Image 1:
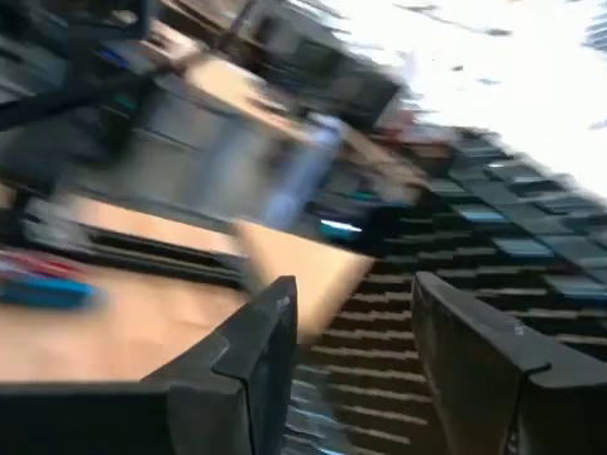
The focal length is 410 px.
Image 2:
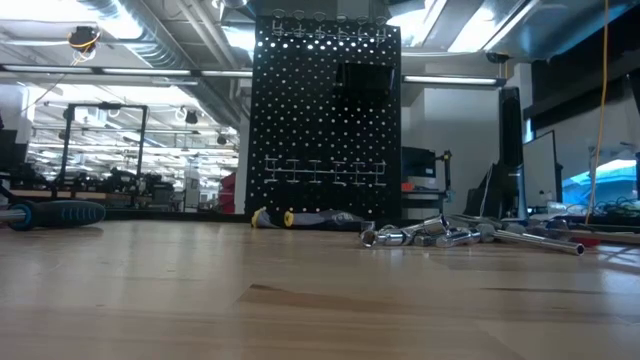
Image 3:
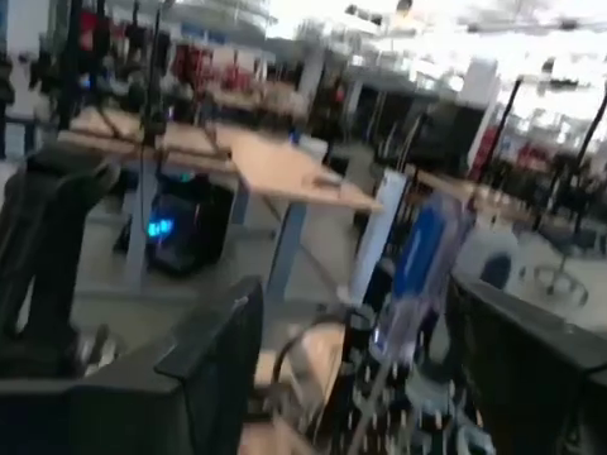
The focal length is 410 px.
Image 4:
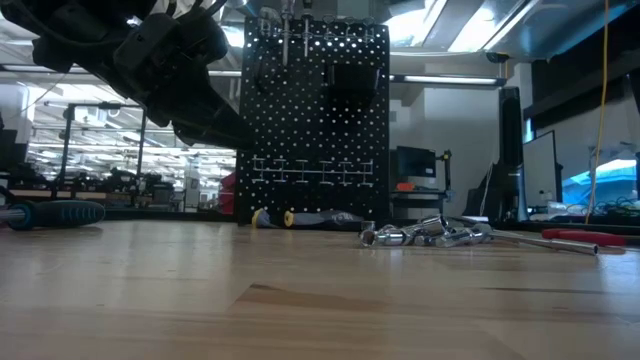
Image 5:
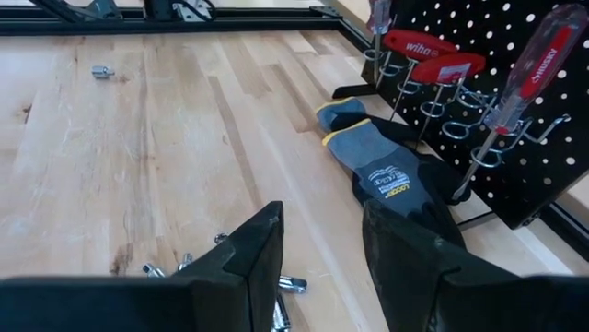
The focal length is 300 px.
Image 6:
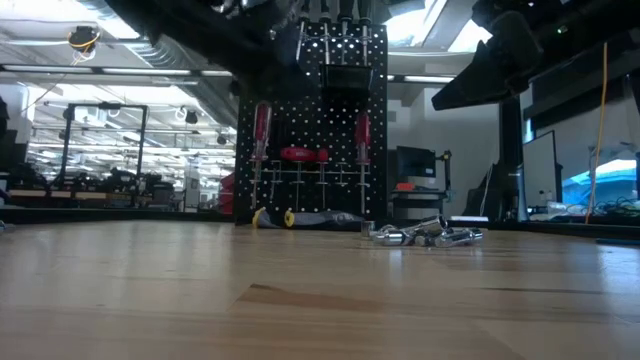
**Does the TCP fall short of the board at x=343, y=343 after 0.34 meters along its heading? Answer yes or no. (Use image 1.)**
No.

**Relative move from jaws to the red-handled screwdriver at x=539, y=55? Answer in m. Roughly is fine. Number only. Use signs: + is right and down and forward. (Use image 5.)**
0.16, -0.05, 0.12

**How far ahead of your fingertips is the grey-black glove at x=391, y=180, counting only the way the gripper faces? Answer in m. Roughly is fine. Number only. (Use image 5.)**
0.21

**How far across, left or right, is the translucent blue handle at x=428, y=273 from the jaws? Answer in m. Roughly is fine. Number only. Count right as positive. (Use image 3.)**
0.06

